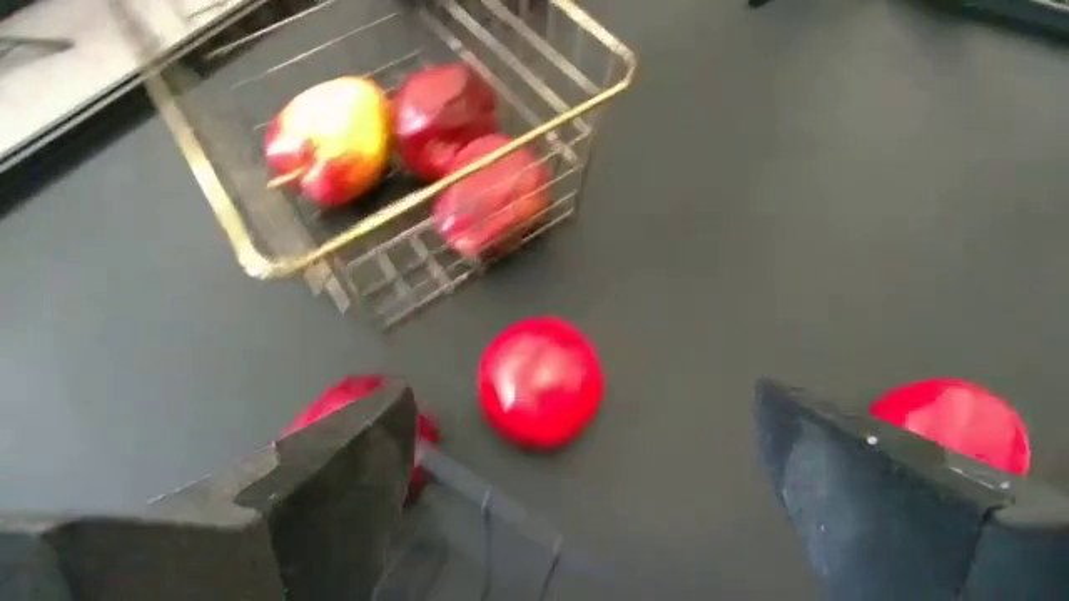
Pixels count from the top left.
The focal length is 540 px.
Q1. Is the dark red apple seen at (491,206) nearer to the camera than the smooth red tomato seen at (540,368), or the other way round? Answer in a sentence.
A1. The nearer to the camera, of the smooth red tomato seen at (540,368) and the dark red apple seen at (491,206), is the smooth red tomato.

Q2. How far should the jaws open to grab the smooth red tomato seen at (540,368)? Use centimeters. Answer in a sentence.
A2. The width of the smooth red tomato seen at (540,368) is 6.7 cm.

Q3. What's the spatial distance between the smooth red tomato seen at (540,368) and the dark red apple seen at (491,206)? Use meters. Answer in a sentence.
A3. The smooth red tomato seen at (540,368) and the dark red apple seen at (491,206) are 0.112 m apart.

